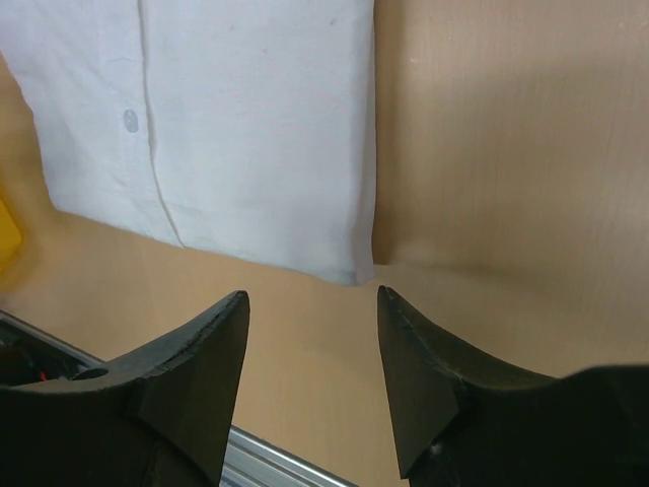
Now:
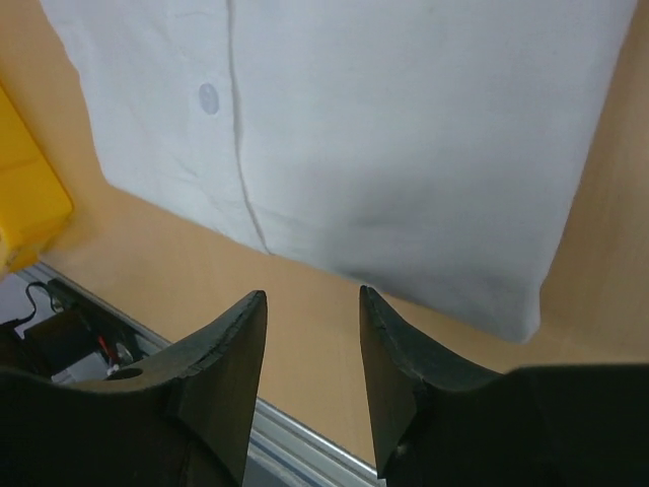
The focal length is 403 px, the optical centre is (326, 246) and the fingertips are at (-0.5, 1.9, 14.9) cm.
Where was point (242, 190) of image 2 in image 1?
[157, 191]
